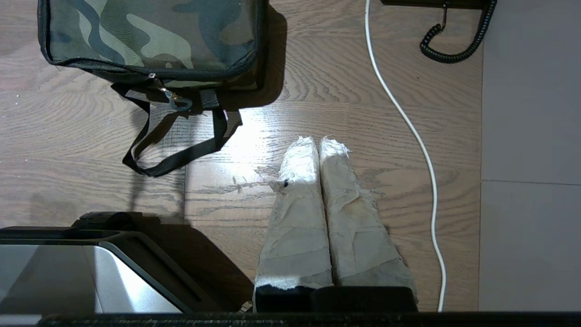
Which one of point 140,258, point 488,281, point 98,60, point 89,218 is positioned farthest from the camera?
point 488,281

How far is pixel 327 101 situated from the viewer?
0.599 metres

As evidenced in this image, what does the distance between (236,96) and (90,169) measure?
0.334 meters

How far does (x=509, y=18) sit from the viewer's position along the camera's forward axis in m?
0.530

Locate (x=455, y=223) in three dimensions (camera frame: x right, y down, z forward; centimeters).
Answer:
(34.7, 12.3, 60.5)

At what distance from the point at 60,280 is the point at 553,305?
0.667 meters

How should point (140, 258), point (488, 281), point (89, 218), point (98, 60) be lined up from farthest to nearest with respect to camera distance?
point (488, 281), point (89, 218), point (98, 60), point (140, 258)

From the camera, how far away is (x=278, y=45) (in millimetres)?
601

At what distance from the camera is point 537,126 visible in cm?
46.2

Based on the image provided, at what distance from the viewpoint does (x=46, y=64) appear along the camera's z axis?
60.0 centimetres

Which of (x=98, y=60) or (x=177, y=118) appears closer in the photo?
(x=98, y=60)

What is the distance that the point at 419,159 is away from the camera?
1.963 ft

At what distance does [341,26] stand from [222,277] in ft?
1.871

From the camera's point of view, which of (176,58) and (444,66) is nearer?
(176,58)

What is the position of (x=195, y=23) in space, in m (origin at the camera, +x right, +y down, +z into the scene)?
(-0.137, -0.204, 0.420)

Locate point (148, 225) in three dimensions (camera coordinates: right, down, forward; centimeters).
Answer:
(-28.8, 12.3, 59.1)

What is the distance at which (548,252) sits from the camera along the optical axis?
43.4cm

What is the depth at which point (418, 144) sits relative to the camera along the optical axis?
0.598m

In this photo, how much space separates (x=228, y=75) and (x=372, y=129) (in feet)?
1.025

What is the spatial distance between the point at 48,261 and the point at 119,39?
31.1 cm

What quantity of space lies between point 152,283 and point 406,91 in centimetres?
56.0

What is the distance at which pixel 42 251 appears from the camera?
33.7cm
